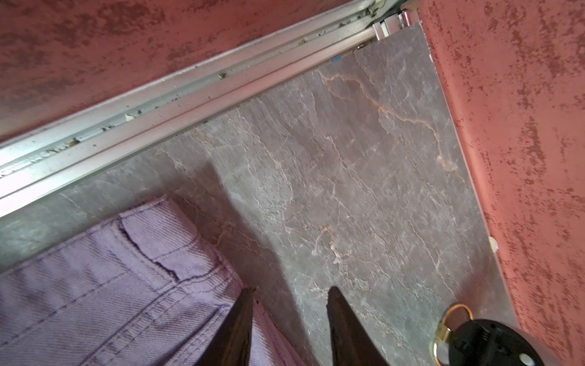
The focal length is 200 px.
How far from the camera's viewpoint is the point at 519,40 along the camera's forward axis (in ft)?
0.635

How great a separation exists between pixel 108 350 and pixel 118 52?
0.188 metres

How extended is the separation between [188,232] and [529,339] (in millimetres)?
310

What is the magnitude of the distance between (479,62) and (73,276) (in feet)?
1.320

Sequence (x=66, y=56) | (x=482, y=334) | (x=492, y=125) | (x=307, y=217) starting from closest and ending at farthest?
1. (x=66, y=56)
2. (x=307, y=217)
3. (x=482, y=334)
4. (x=492, y=125)

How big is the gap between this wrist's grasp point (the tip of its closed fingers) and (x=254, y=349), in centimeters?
9.5

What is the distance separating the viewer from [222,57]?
210 millimetres

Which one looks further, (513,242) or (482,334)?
(513,242)

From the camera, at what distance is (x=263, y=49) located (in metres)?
0.221

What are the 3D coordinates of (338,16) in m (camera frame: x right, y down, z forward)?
(0.056, -0.181, 0.241)

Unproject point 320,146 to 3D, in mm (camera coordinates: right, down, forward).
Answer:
(28, -30, 192)

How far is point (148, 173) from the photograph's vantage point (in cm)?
14.9

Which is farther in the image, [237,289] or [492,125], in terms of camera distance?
[492,125]

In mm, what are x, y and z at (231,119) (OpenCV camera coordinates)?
(-48, -47, 166)

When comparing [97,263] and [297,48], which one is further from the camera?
[297,48]

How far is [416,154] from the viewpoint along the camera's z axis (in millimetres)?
230

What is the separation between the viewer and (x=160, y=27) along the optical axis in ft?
0.455

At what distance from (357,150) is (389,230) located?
8.9 cm

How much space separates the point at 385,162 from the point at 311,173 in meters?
0.087

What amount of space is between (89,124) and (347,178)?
236 mm

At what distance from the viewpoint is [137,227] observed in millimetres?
136

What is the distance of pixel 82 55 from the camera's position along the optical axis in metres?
0.126

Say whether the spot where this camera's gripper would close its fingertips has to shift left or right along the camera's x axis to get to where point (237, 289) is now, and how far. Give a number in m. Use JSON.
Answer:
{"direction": "left", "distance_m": 0.039}

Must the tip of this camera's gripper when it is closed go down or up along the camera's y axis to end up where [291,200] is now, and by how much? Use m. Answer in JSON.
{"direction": "up", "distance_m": 0.035}

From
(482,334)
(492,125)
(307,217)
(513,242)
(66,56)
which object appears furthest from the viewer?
(513,242)

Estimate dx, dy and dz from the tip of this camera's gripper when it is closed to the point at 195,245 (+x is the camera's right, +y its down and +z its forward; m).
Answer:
(-0.065, -0.009, 0.048)

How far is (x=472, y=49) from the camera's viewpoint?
0.225 m
